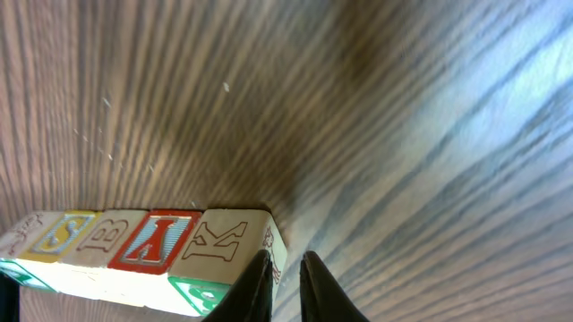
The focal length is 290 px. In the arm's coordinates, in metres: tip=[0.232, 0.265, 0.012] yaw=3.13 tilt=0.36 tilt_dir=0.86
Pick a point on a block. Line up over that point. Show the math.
Block: pixel (234, 233)
Going straight down, the gripper lands at: (296, 217)
Gap right in the image ≈ -0.021 m
Gap up in the image ≈ -0.001 m
Image right, in the arm's axes = (cos(yaw), sin(yaw)) = (cos(3.13), sin(3.13)) = (-1.000, 0.012)
Image up, in the arm's axes = (-sin(yaw), cos(yaw)) = (-0.012, -1.000)
Move = gap right × image right + gap up × image up = -0.021 × (-1.000, 0.012) + (-0.001) × (-0.012, -1.000) = (0.021, 0.001) m
New position = tip + move = (0.232, 0.265) + (0.021, 0.001) = (0.253, 0.266) m
Length of the move = √(0.021² + 0.001²) = 0.021 m
Lined up before the move (within 0.02 m)? 0.021 ≥ 0.02, so no
